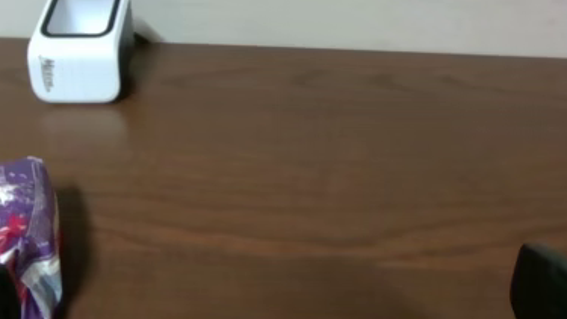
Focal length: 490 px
The 3D distance between pixel (44, 147) and pixel (197, 245) comes to 7.2 inches.
Measured from the camera, the closer of pixel (197, 245) and pixel (464, 61) is pixel (197, 245).
The camera is separated from pixel (44, 147) by 16.2 inches.
From the lens, pixel (495, 215) is about 14.2 inches away.
